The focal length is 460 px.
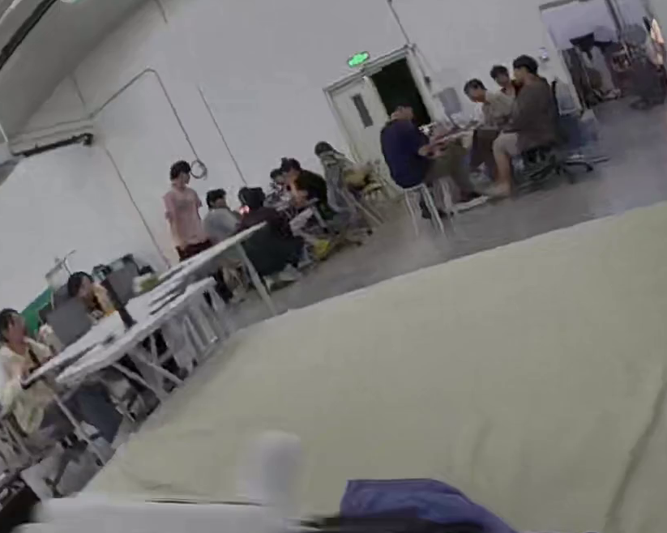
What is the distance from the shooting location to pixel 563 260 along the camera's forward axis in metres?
1.070

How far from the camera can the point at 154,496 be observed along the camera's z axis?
862mm

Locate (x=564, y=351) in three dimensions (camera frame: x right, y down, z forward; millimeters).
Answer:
(392, 132, 708)

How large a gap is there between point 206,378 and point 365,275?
2433 mm

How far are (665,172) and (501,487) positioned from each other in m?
3.868

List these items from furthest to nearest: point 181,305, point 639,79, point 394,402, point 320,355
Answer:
point 639,79 → point 181,305 → point 320,355 → point 394,402

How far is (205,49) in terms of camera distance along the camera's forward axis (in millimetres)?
7319

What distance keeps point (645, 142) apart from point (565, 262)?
4772 millimetres

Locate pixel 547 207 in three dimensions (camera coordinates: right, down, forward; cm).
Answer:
(170.9, -53.2, 348.6)

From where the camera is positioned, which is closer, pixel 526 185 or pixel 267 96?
pixel 526 185

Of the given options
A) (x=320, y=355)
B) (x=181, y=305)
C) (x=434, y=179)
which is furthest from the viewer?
(x=434, y=179)

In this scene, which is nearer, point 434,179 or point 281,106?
point 434,179

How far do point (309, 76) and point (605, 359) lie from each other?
7182 millimetres

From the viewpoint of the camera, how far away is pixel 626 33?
17.807 feet

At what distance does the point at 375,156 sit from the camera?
7.169 meters

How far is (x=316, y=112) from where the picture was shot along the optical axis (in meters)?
7.210

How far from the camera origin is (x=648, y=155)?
12.784ft

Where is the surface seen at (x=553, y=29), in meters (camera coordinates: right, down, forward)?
(3.044, -3.605, 5.764)

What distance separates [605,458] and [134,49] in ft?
30.555

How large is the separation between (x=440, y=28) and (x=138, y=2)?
520.4 cm

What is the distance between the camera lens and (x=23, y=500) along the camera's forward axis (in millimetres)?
1590

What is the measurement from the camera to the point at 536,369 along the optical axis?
69.5cm

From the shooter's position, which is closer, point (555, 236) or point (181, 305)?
point (555, 236)
